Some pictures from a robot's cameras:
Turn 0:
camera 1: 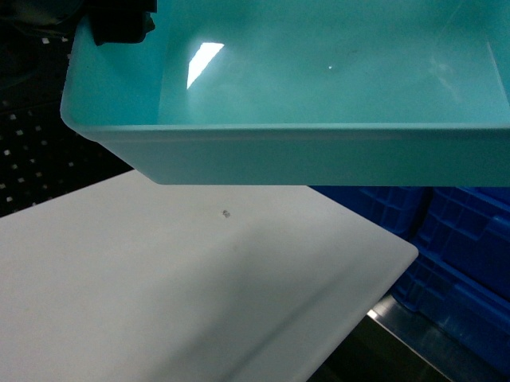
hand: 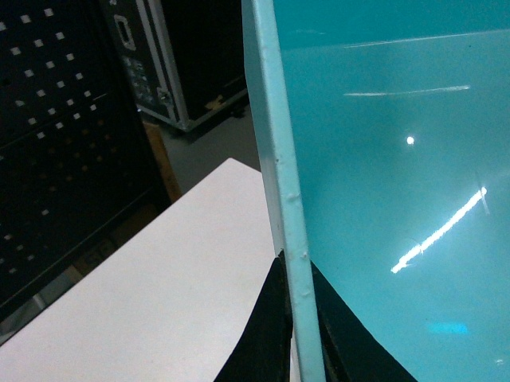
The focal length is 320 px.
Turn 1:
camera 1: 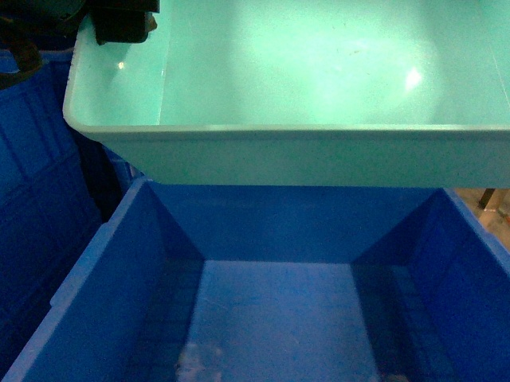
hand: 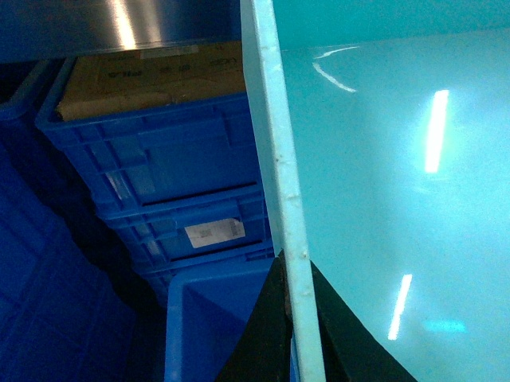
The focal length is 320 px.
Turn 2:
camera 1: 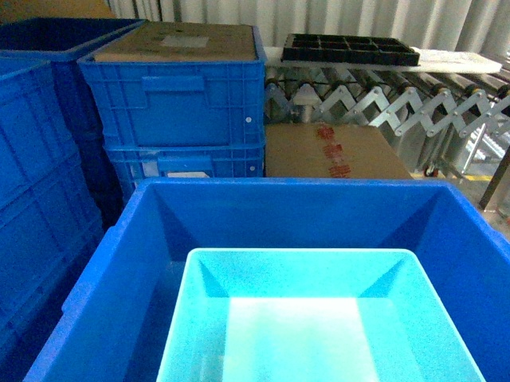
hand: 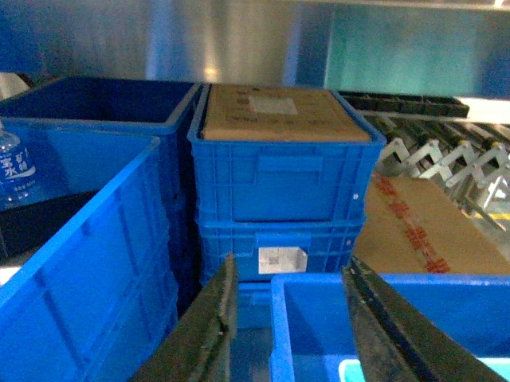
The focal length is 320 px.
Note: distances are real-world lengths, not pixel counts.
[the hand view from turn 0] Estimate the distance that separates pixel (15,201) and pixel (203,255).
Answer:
about 403 millimeters
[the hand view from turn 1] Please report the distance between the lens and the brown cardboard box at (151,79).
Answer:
about 446 millimeters
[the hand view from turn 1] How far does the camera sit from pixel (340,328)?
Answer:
about 70 millimeters
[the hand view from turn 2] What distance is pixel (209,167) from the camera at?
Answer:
about 515 millimeters
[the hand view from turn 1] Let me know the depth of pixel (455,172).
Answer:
about 179 millimeters
